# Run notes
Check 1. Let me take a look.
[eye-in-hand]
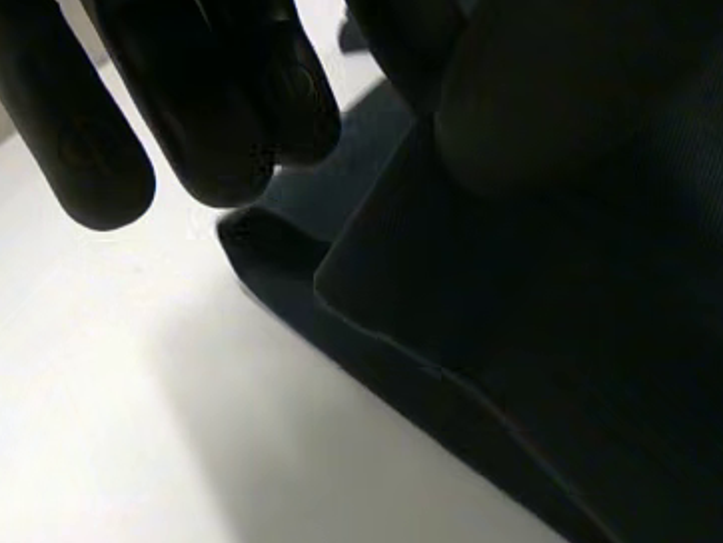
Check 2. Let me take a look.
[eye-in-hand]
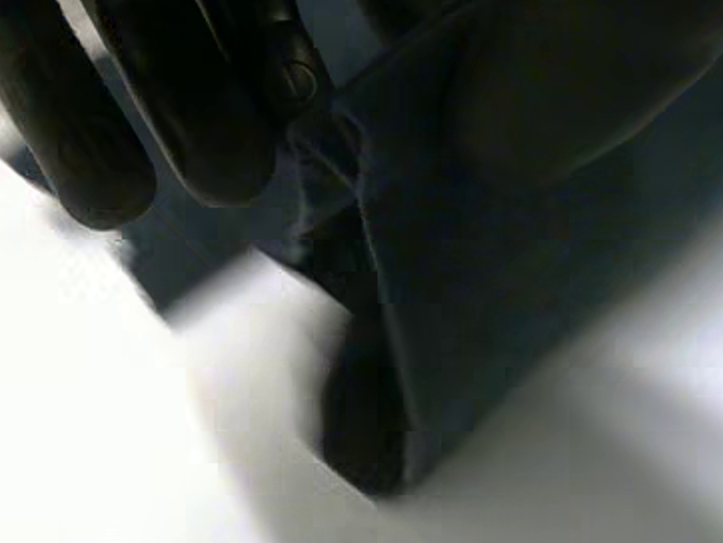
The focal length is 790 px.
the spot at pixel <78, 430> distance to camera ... 32.1 centimetres
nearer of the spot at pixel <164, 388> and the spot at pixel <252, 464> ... The spot at pixel <252, 464>
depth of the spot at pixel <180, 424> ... 29.3 centimetres
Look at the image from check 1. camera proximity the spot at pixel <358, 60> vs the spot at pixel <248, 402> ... The spot at pixel <248, 402>
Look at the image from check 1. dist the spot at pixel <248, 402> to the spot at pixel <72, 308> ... 14.7 centimetres
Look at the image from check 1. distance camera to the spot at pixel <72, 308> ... 37.3 centimetres
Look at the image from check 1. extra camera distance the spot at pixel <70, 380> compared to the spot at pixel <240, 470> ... 8.0 centimetres
